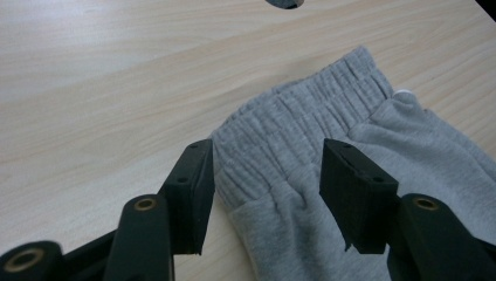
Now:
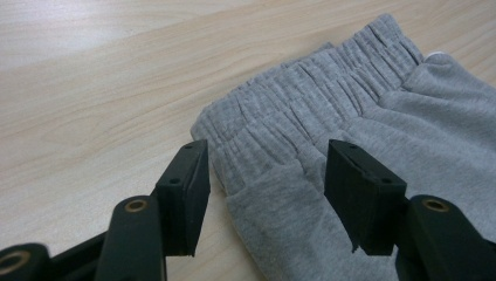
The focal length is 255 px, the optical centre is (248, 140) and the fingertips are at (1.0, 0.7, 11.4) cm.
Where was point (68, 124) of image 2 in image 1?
[103, 138]
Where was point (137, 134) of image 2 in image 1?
[162, 146]
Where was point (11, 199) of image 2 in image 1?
[58, 201]
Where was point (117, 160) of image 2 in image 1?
[145, 170]
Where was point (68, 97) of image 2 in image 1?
[103, 114]
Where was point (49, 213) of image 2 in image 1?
[90, 214]
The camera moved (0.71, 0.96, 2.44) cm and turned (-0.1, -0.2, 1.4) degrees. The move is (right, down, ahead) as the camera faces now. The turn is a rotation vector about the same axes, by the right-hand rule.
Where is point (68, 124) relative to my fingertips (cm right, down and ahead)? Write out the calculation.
In image 1: (103, 138)
Lens distortion: small
With the camera's turn undone = (103, 138) rotated by (0.1, 0.2, -1.4) degrees = (104, 141)
Parallax in x = 104 - 68 = 36 px
Pixels from centre = 104 - 248 = -144 px
Depth = (focal length * move right - pixels from centre * move ahead) / parallax = (255 * 0.71 - (-144) * 2.44) / 36 = (181.05 - (-351.36)) / 36 = 532.41 / 36 = 14.8 cm
Right of the camera ≈ -10.6 cm
Down from the camera ≈ -0.9 cm
Offset = (right, down, depth) - fingertips = (-10.6, -0.9, 14.8) - (1.0, 0.7, 11.4) = (-11.6, -1.6, 3.4) cm
Between the fingers? no
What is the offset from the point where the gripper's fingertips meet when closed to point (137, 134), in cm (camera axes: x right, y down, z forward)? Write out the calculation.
In image 1: (162, 146)
Lens distortion: small
With the camera's turn undone = (162, 146) rotated by (0.1, 0.2, -1.4) degrees = (163, 148)
Parallax in x = 163 - 137 = 26 px
Pixels from centre = 163 - 248 = -85 px
Depth = (focal length * move right - pixels from centre * move ahead) / parallax = (255 * 0.71 - (-85) * 2.44) / 26 = (181.05 - (-207.4)) / 26 = 388.45 / 26 = 14.9 cm
Right of the camera = (x - centre x) * depth / focal length = (137 - 248) * 14.9 / 255 = -6.5 cm
Down from the camera = (y - centre y) * depth / focal length = (134 - 140) * 14.9 / 255 = -0.4 cm
Offset = (right, down, depth) - fingertips = (-6.5, -0.4, 14.9) - (1.0, 0.7, 11.4) = (-7.5, -1.1, 3.5) cm
Between the fingers? no
